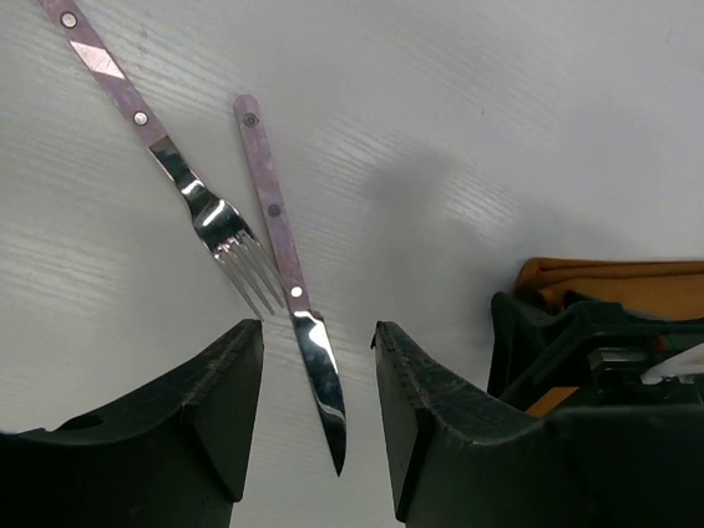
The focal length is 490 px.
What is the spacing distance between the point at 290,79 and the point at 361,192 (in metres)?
0.07

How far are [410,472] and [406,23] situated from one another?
242 millimetres

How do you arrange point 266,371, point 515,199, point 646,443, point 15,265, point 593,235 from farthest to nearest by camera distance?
1. point 593,235
2. point 515,199
3. point 266,371
4. point 15,265
5. point 646,443

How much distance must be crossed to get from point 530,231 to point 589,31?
12.1 centimetres

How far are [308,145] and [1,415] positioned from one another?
8.18 inches

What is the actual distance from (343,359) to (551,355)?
12.1cm

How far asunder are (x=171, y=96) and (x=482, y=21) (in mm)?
171

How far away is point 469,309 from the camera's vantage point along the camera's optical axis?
1.032ft

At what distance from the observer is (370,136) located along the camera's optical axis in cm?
26.5

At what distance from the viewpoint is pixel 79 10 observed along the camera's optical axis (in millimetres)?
208

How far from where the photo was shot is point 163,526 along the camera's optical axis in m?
0.07

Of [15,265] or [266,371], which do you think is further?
[266,371]

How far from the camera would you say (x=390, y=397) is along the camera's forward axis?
0.10 meters

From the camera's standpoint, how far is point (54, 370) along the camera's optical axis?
240mm

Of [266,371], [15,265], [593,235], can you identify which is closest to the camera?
[15,265]

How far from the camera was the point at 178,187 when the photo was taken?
239 mm

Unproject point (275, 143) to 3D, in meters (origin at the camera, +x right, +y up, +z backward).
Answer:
(-0.039, 0.061, -0.250)

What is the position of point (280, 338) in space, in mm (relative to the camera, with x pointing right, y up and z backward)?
(-41, -42, -277)

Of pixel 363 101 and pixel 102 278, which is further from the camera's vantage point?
pixel 363 101

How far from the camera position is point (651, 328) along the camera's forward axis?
0.20m

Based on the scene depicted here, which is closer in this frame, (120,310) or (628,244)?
(120,310)

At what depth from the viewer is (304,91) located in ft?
0.81

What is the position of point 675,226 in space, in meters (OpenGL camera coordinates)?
(0.232, 0.027, -0.354)
